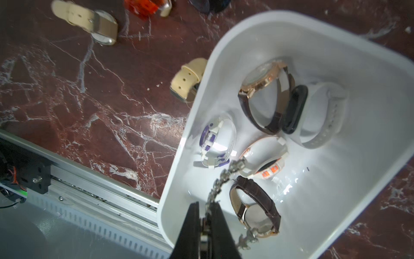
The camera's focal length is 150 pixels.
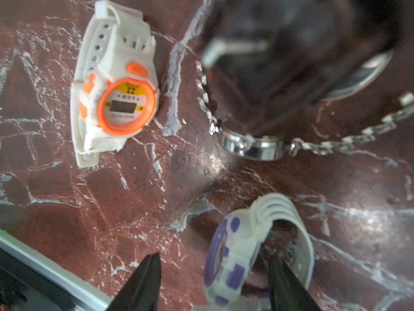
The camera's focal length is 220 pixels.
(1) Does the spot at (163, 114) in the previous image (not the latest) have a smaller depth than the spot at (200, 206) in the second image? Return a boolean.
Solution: False
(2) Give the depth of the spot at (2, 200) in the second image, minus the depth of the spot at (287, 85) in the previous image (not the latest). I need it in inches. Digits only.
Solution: 1.2
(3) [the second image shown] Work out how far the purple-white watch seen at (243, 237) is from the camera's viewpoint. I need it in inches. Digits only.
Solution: 3.3
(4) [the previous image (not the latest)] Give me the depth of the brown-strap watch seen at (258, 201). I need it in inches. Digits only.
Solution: 6.7
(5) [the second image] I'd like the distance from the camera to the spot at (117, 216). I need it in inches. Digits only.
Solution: 5.5
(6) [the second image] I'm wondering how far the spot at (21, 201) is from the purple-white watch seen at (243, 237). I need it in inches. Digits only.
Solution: 7.0
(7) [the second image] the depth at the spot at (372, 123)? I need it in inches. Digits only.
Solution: 3.1
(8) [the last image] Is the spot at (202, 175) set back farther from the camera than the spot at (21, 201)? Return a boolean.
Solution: False
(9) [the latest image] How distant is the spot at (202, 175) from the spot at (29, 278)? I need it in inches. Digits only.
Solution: 6.7
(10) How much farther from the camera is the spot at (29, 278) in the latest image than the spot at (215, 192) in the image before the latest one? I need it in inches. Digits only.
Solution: 3.3
